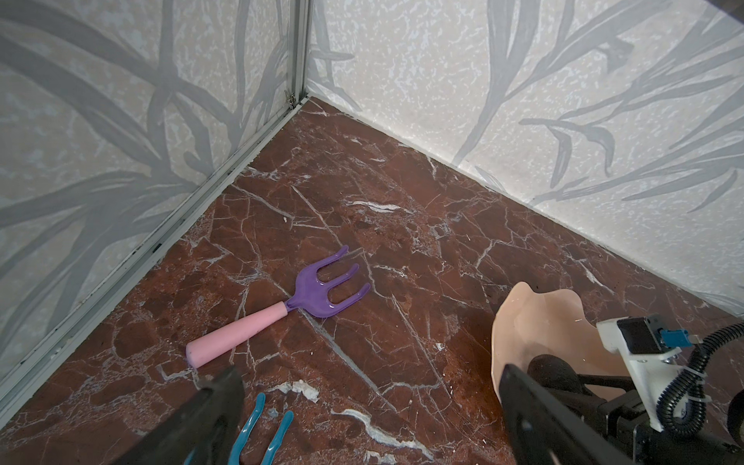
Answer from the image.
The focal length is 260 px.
how far ahead of the gripper tips is the pink handle at (215,343) along its axis
[cm]
Answer: approximately 13.4 cm
How far left or right should I steer the arm to line up with the pink handle at (215,343) in cm?
Answer: left 15.9 cm
